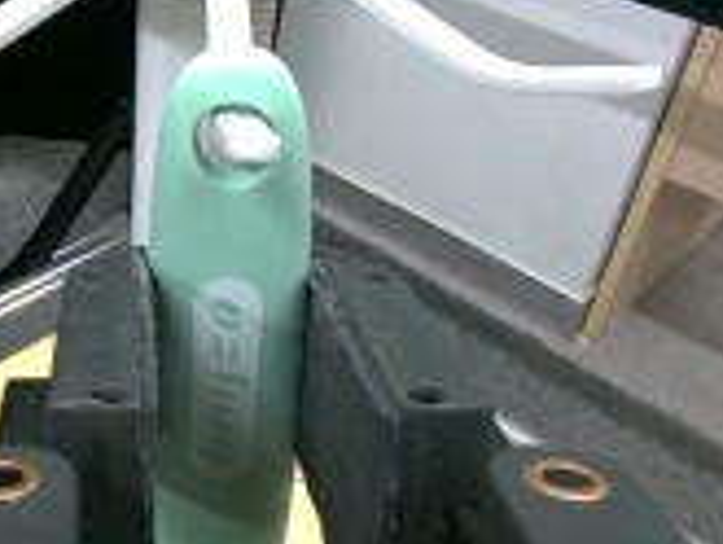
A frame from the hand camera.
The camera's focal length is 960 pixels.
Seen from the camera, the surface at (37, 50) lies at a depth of 1.69 meters.
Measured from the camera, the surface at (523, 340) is 1.70 meters away.
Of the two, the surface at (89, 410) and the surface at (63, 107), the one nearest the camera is the surface at (89, 410).
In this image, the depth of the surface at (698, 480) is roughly 1.51 meters.
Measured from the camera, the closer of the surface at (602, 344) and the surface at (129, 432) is the surface at (129, 432).
